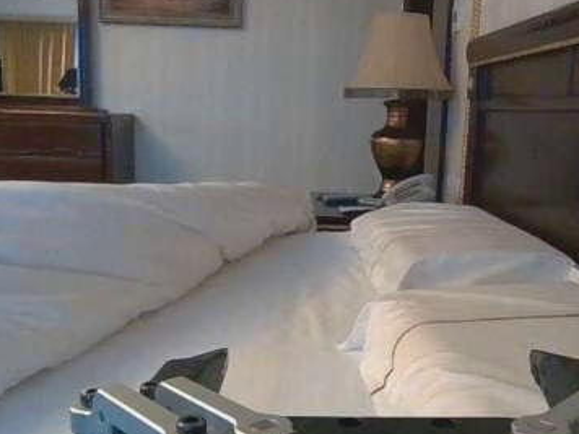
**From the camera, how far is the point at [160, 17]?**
~3.624 m

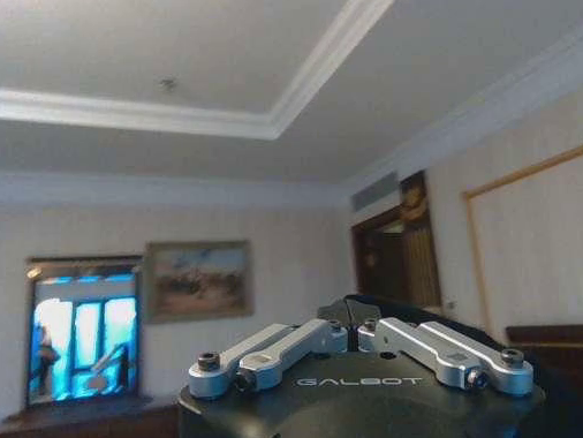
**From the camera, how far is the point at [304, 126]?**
~2.801 m

